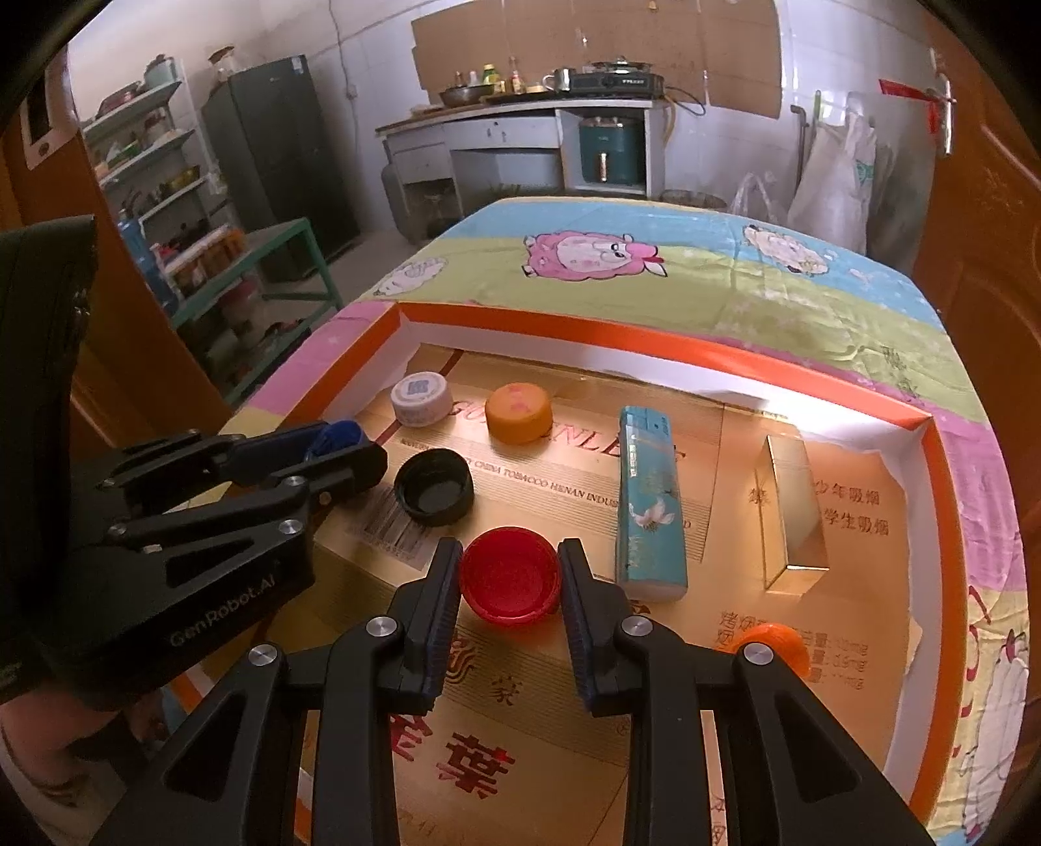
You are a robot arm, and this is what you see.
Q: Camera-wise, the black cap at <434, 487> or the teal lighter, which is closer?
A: teal lighter
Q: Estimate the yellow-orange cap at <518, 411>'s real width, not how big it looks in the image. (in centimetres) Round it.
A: 3
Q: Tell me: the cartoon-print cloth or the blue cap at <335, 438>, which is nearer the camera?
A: blue cap
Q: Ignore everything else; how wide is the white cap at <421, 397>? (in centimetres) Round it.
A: 3
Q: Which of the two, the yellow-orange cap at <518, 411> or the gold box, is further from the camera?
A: yellow-orange cap
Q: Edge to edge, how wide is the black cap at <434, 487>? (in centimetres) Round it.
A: 3
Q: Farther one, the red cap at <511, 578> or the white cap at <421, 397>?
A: white cap
